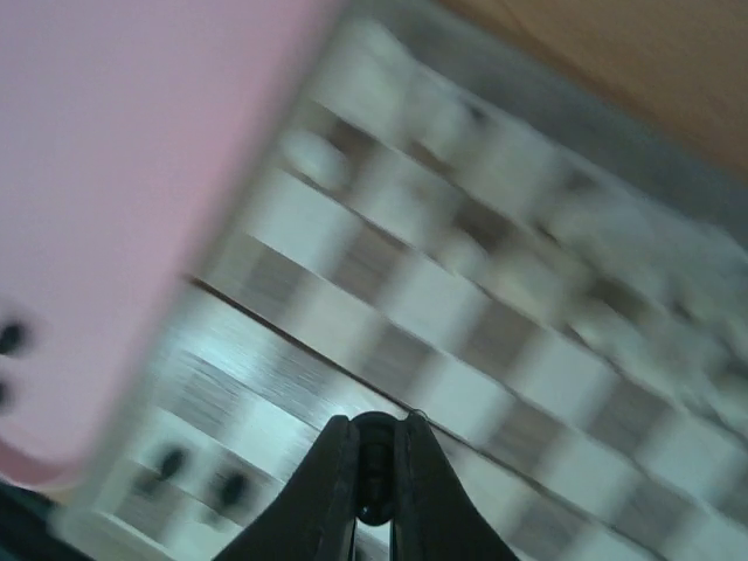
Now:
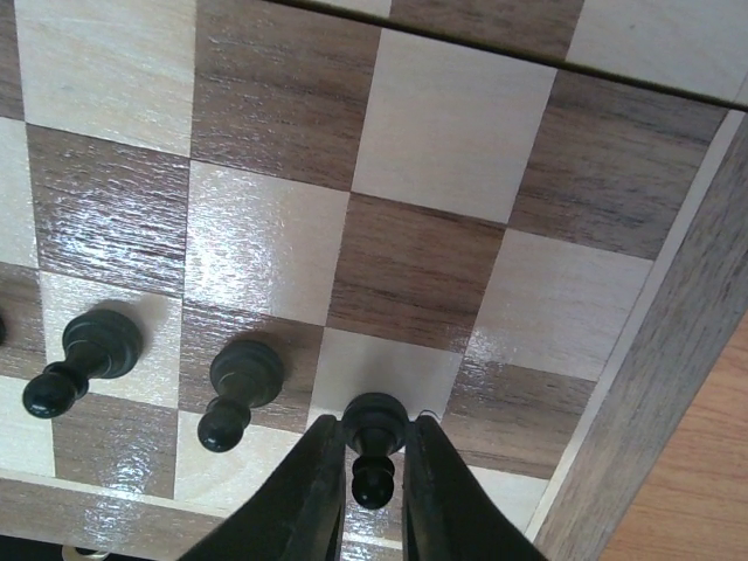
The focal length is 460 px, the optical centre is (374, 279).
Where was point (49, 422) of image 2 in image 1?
out of view
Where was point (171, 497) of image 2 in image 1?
out of view
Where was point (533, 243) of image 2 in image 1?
out of view
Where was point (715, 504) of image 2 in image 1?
out of view
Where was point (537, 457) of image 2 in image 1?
out of view
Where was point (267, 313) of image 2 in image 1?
out of view
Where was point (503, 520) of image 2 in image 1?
on the gripper
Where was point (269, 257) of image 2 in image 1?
out of view
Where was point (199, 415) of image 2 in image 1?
out of view
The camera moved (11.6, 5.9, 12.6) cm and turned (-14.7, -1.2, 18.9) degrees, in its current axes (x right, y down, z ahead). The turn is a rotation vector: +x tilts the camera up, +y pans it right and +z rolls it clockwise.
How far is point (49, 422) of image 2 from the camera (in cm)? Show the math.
Match in image 1: out of view, so can't triangulate
Depth by eye ≈ 11.1 cm
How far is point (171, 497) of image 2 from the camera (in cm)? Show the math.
Match in image 1: out of view, so can't triangulate
Depth by eye ≈ 11.9 cm
